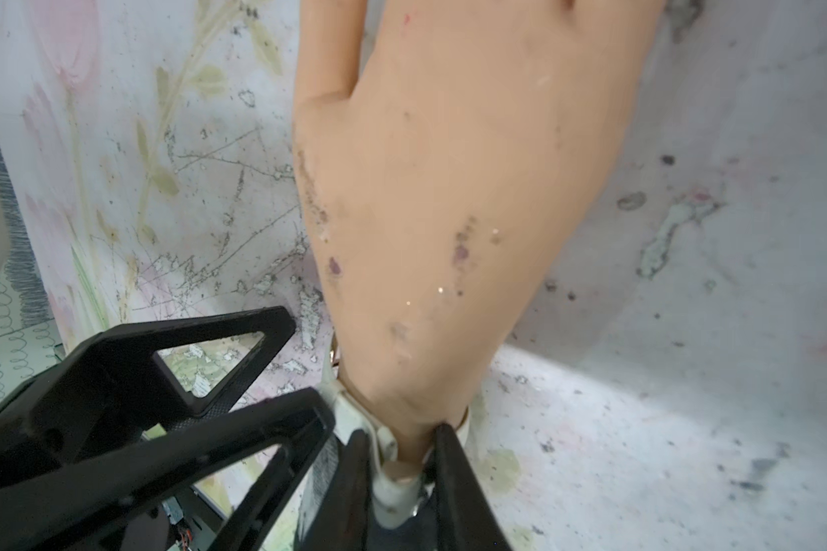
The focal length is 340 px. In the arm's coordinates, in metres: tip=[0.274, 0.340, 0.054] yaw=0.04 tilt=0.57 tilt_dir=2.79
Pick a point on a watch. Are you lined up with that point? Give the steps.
Watch: at (388, 486)
Spot straight below the gripper: (398, 447)
Offset right in the image ≈ 0.003 m
Offset up in the image ≈ -0.003 m
Image right, in the arm's axes = (cos(yaw), sin(yaw)) = (cos(0.04), sin(0.04)) = (0.999, 0.040)
Image up, in the arm's axes = (-sin(yaw), cos(yaw)) = (-0.040, 0.999)
Move = offset right · image right + offset up · image up = 0.003 · (0.999, 0.040) + (-0.003) · (-0.040, 0.999) = (0.003, -0.003) m
New position = tip + move = (0.274, 0.340) + (0.003, -0.003) = (0.277, 0.337) m
Length of the move = √(0.003² + (-0.003)²) = 0.004 m
Lined up (within 0.02 m)? 0.004 < 0.02, so yes
